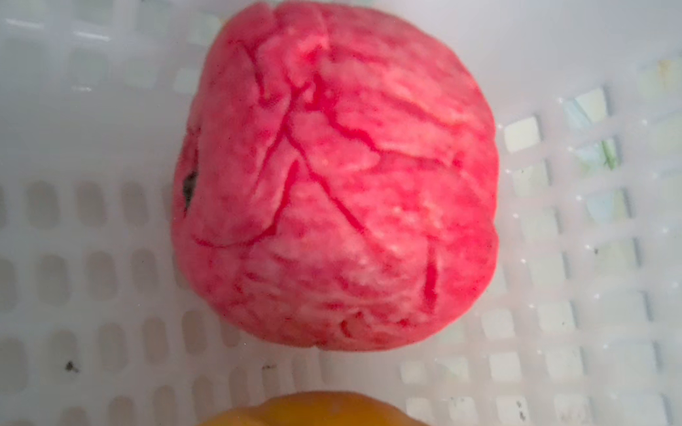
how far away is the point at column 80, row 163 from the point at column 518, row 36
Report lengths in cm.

10.3 centimeters

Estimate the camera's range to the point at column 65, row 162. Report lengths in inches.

4.1 inches

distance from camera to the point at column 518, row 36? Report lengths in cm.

10.5 centimeters

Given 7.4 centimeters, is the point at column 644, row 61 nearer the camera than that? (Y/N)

N

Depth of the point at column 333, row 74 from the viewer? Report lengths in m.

0.072 meters

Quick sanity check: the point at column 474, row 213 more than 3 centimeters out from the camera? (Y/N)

Y

